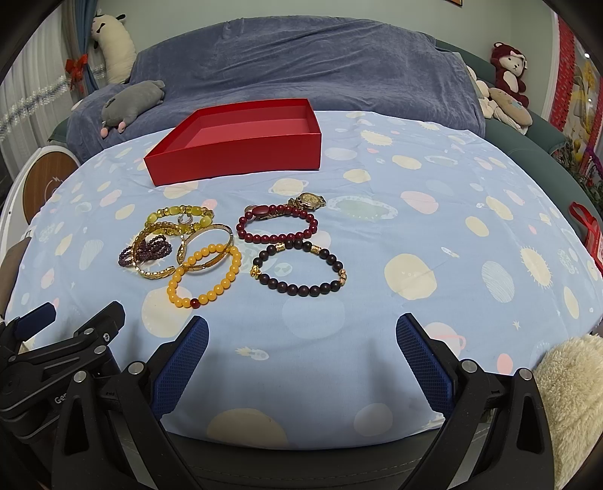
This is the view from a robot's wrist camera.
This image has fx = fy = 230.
(1) Along the viewing direction, how far away is the empty red box @ (241, 151)?
Solution: 0.259 m
(2) Along the viewing direction, how far away is the blue-covered sofa @ (302, 68)?
Solution: 0.954 m
(3) Along the viewing direction, how far away is point (380, 253)?
Solution: 0.194 m
(4) Along the viewing direction, how far away is point (239, 280)?
Solution: 0.178 m
(5) Along the viewing direction, how far away is point (407, 366)?
Solution: 0.130 m
(6) Along the viewing direction, how far away is point (420, 419)?
Solution: 0.105 m
(7) the depth at point (478, 296)?
Solution: 0.160 m
(8) What distance is point (168, 146) from the camera at?
Solution: 0.306 m
